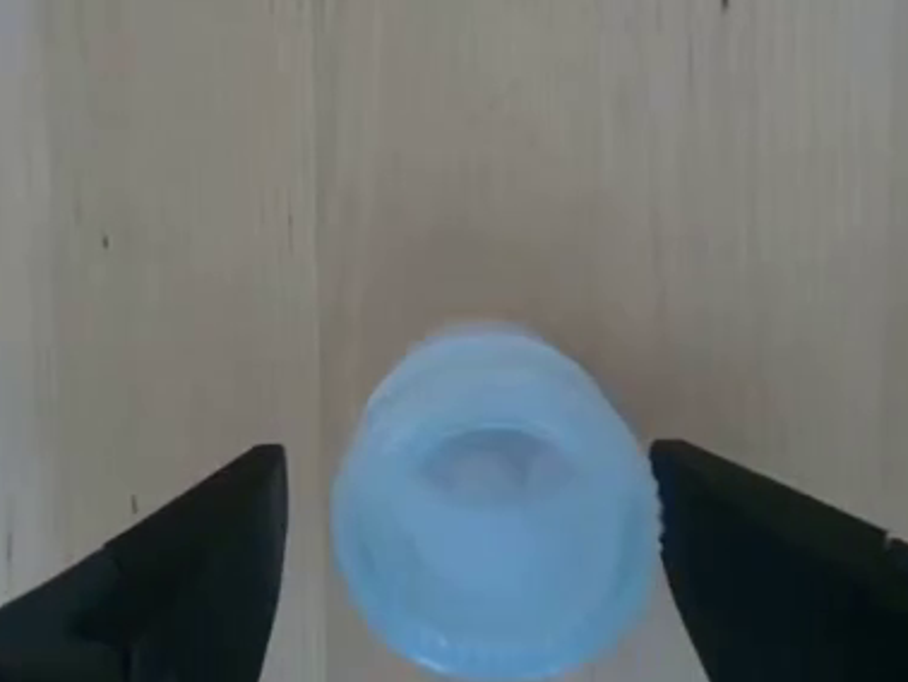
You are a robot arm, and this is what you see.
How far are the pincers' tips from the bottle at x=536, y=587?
18 mm
